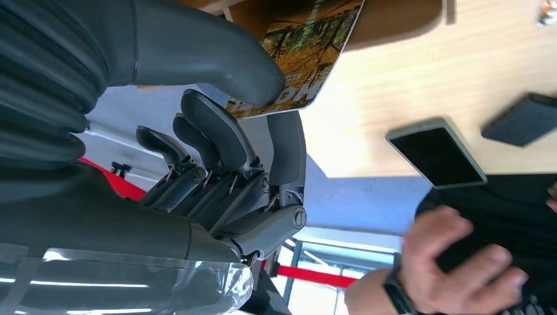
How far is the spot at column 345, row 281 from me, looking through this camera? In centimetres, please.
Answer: about 95.4 cm
